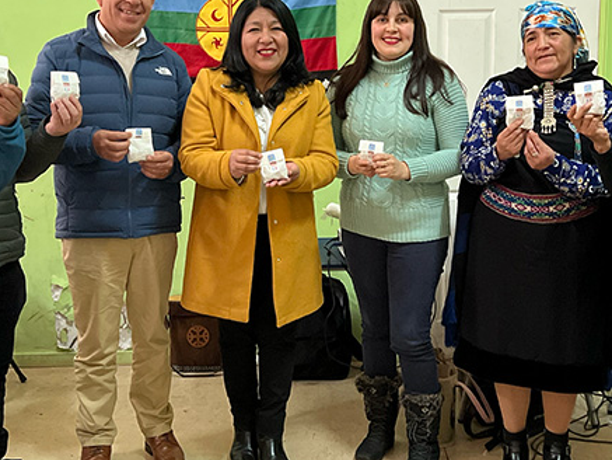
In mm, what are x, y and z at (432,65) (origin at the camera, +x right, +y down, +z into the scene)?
(437, -566, 2922)

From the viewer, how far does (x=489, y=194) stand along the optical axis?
2.80 metres

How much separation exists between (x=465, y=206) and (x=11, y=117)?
1.50m

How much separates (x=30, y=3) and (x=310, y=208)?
2324 mm

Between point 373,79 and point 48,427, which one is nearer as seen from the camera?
point 373,79

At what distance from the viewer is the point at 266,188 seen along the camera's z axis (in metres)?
2.89

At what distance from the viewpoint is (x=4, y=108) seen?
2367mm

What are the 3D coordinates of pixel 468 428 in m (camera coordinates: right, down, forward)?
(0.67, 0.82, 3.41)

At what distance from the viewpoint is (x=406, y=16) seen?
9.38 ft

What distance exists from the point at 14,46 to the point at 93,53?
1.85 metres

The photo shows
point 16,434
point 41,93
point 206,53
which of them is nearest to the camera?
point 41,93

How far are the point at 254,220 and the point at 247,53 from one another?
0.56 metres

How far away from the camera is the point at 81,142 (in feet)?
9.15

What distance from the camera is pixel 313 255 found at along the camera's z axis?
301 cm

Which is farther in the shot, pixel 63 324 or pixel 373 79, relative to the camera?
pixel 63 324

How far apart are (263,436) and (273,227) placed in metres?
0.81

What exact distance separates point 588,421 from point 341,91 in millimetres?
1725

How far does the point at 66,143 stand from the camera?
280 cm

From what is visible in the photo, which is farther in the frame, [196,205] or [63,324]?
[63,324]

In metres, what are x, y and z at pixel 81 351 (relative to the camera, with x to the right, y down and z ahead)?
(-0.79, 0.43, 2.99)

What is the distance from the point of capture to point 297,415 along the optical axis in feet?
12.2

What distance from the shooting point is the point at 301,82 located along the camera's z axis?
9.55 ft

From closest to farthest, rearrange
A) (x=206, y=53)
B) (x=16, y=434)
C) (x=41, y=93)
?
1. (x=41, y=93)
2. (x=16, y=434)
3. (x=206, y=53)
